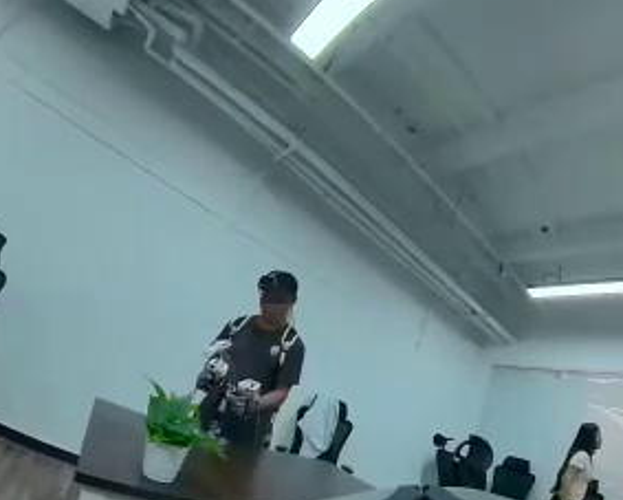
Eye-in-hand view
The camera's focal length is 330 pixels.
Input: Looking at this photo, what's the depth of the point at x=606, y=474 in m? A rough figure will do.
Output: Approx. 1.9 meters.
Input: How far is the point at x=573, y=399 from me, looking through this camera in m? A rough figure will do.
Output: Approx. 2.7 meters.
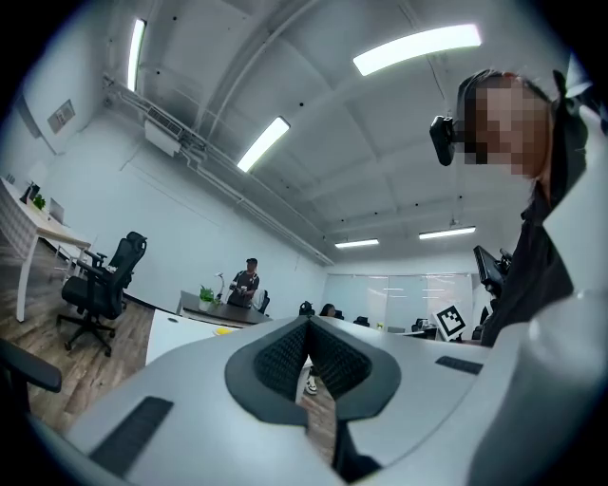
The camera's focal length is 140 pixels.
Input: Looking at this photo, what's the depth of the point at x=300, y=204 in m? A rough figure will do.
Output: Approx. 4.3 meters.
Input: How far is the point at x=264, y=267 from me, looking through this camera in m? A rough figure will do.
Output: Approx. 3.8 meters.
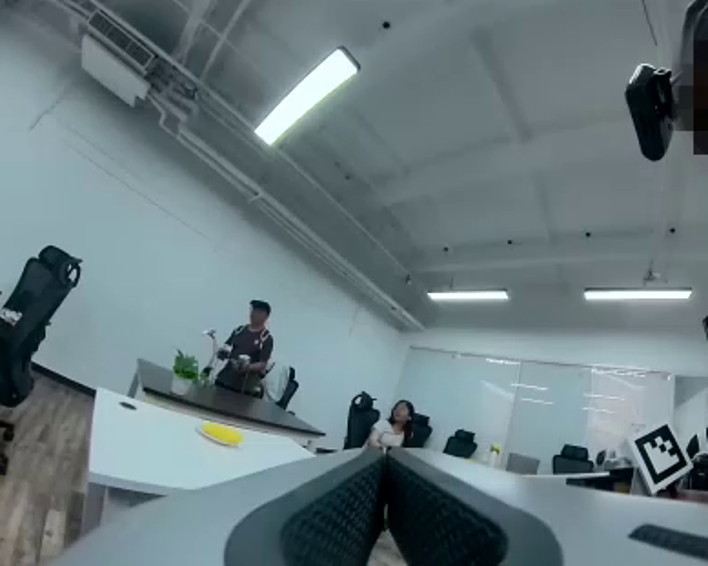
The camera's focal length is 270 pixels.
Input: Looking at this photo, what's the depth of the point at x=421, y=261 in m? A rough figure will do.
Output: Approx. 4.7 meters.
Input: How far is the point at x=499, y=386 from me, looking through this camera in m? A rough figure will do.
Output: Approx. 3.6 meters.
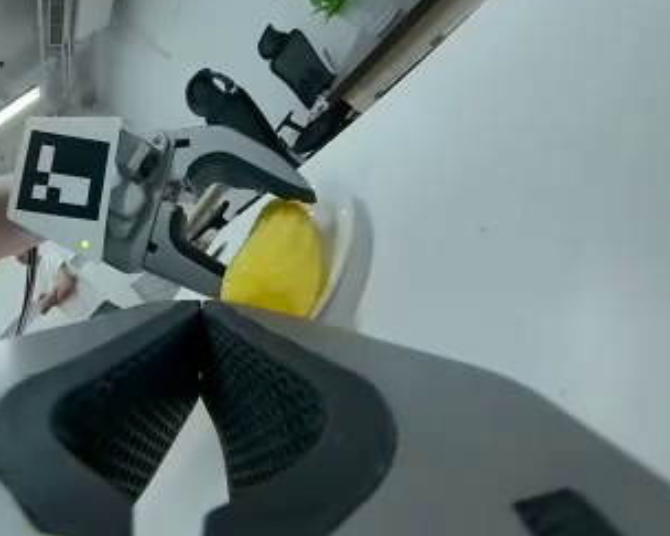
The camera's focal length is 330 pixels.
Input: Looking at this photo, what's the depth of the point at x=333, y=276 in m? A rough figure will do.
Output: Approx. 0.2 meters.
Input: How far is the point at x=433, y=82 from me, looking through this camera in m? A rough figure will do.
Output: Approx. 0.3 meters.
